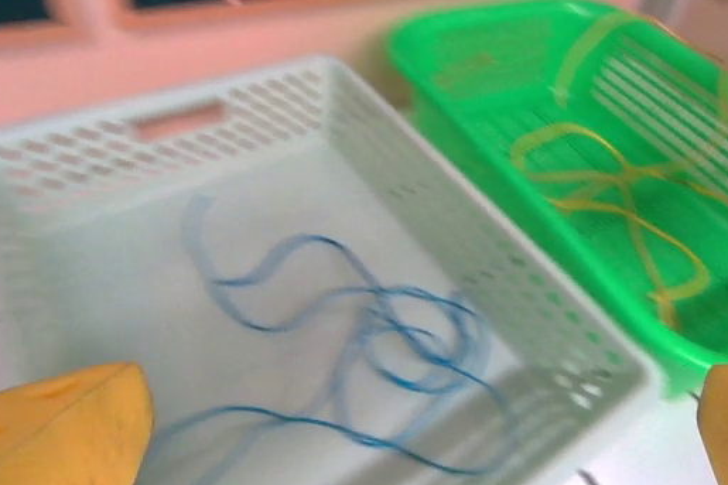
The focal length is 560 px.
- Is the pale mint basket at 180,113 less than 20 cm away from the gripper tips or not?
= no
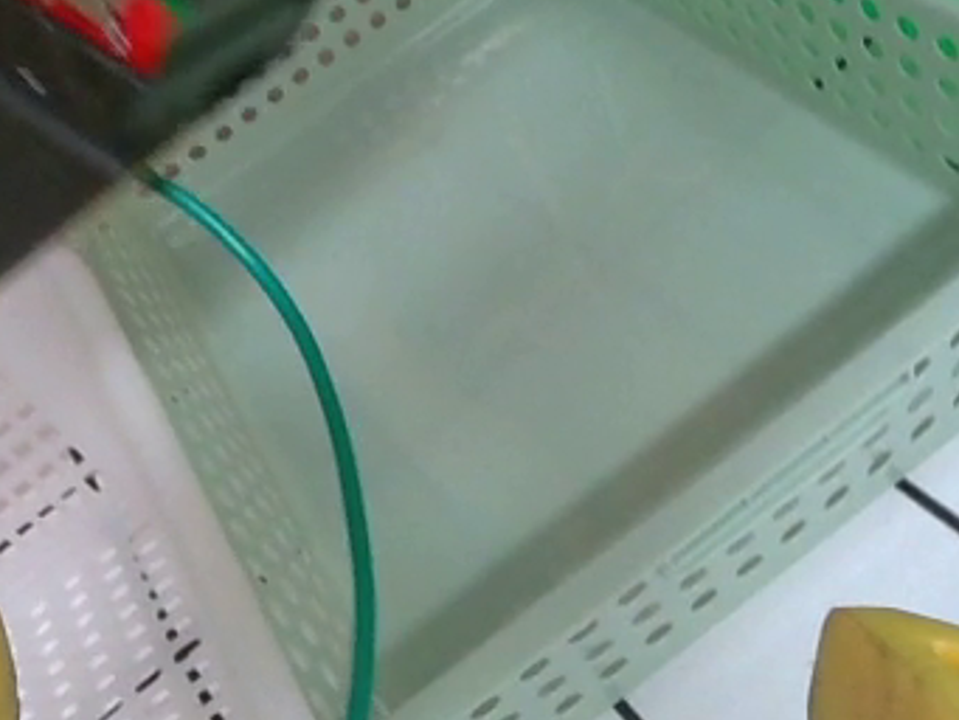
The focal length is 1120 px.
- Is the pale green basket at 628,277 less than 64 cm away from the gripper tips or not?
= yes
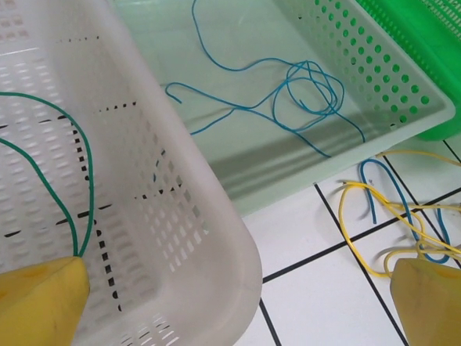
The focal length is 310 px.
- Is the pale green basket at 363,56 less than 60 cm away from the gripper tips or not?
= yes
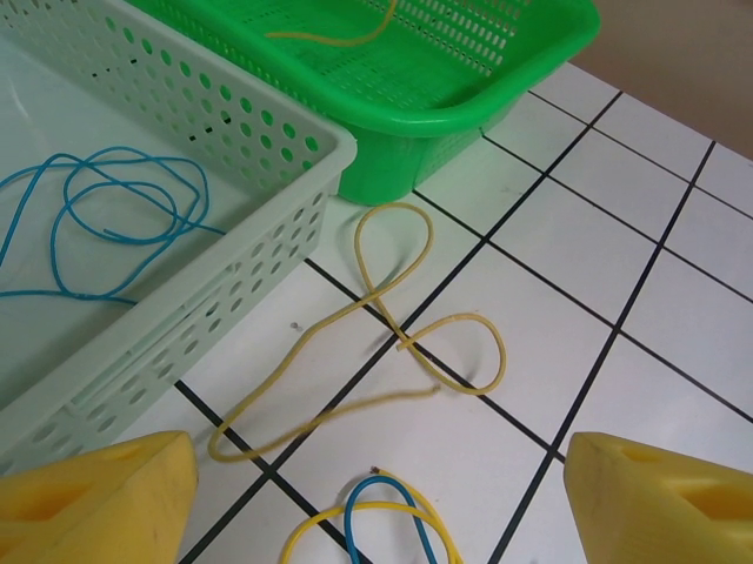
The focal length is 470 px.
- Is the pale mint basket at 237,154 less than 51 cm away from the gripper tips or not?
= yes
